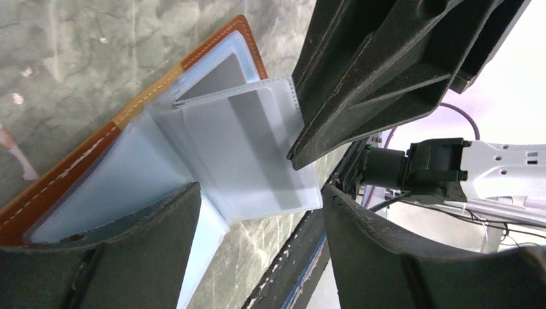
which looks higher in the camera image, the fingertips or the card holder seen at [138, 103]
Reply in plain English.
In the camera image, the card holder seen at [138, 103] appears higher than the fingertips.
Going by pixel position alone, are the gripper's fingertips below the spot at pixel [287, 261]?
No.
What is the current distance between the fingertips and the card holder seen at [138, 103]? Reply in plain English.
The card holder seen at [138, 103] is located 7.2 centimetres from the end effector's fingertips.
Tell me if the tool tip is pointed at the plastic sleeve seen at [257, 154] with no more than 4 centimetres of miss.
Yes.
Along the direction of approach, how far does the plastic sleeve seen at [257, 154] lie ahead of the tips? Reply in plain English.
The along-axis distance from the fingertips to the plastic sleeve seen at [257, 154] works out to 0.6 centimetres.
